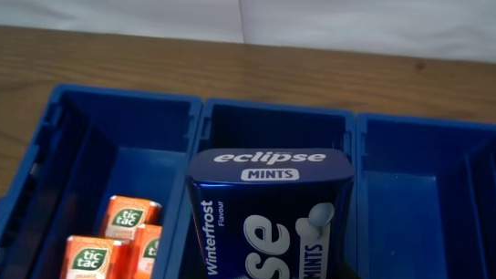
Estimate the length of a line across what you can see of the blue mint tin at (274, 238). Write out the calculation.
True size ≈ 3.3 cm
Edges: (198, 238), (342, 238)
Apparent size = 342 − 198 = 144 px
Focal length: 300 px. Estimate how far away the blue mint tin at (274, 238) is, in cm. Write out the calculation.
Distance = focal length × true size ÷ apparent size = 300 × 3.3 ÷ 144 = 6.9 cm
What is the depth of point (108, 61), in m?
0.307
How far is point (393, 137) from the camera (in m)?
0.207
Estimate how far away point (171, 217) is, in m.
0.164
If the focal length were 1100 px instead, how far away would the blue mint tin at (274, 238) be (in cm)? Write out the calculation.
Distance = focal length × true size ÷ apparent size = 1100 × 3.3 ÷ 144 = 25.2 cm
